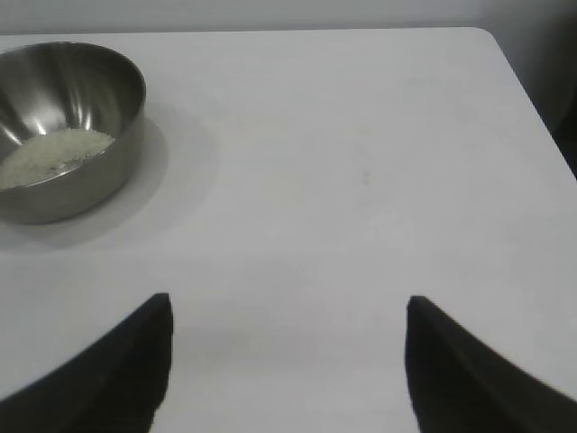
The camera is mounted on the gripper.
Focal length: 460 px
Operator: What depth would a depth sensor at the camera report for point (251, 276)? Roughly is fine.
Robot: 37 cm.
Operator: Point (390, 412) to point (88, 48), how far? Roughly is fine.
Robot: 41 cm.
Operator: how far between point (374, 116) and point (130, 247)
Roughly is fine.
Robot: 28 cm.
